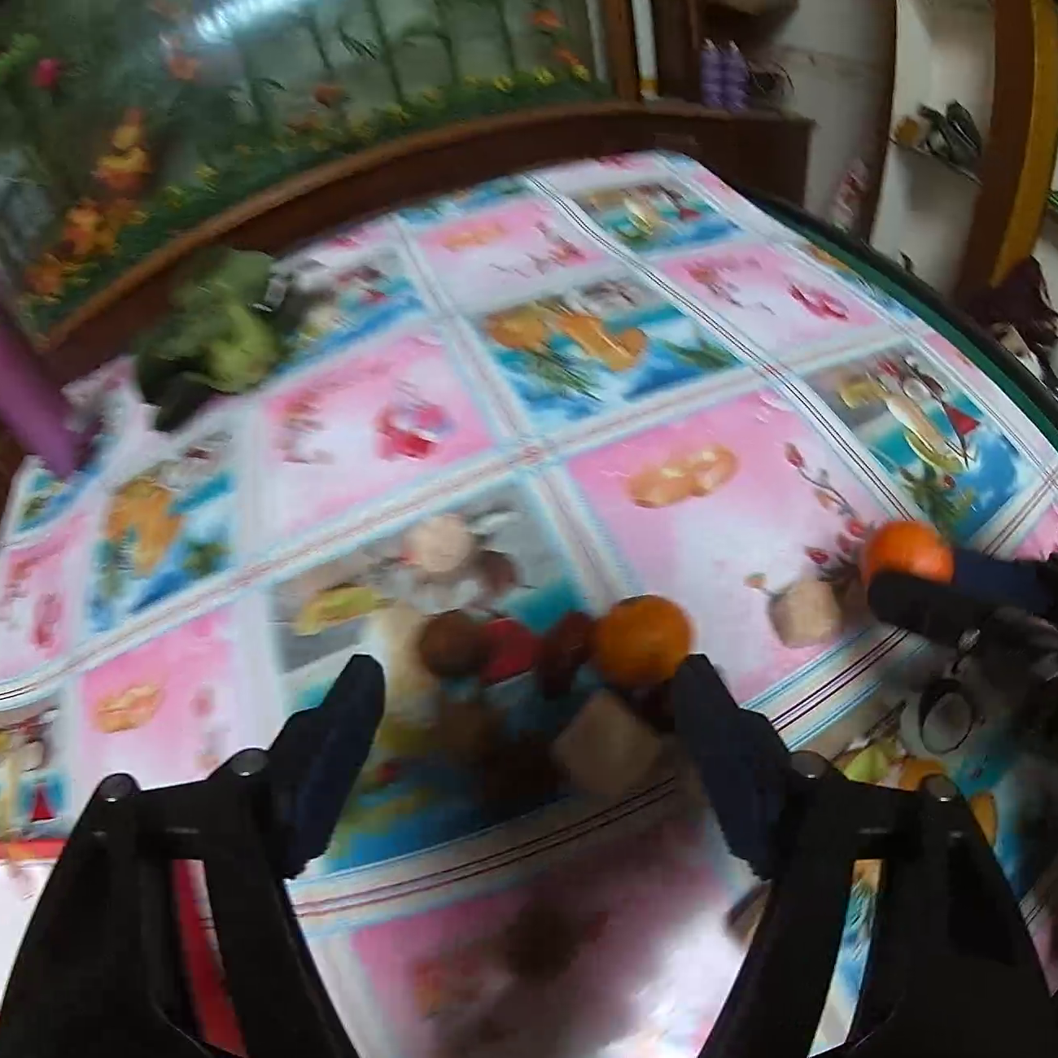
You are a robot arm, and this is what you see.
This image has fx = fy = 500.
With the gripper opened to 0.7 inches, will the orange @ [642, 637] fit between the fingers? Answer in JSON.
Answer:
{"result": false}
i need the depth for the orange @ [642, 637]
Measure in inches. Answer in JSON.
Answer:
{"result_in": 5.6}
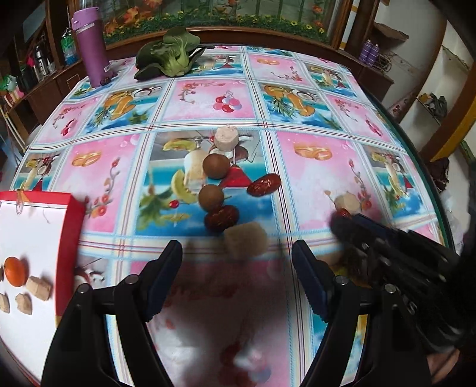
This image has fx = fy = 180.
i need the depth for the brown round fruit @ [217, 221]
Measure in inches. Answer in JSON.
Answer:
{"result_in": 5.2}
